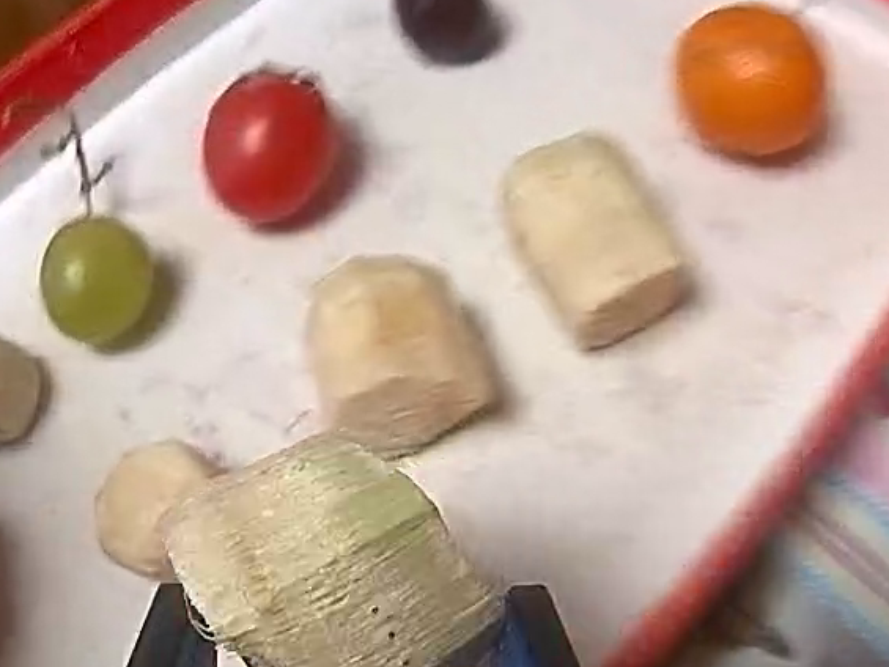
How far is the orange at pixel (746,65) from the tomato at pixel (274,136)? Report lengths in inches. Round it. Digits only.
4
How wide is the beige chunk at pixel (397,356) where the fingers would close on it? Report lengths in inches. Round it. Digits only.
1
How far back from the lens is the tomato at pixel (274,136)? Report lengths in inches. Round it. Digits only.
8
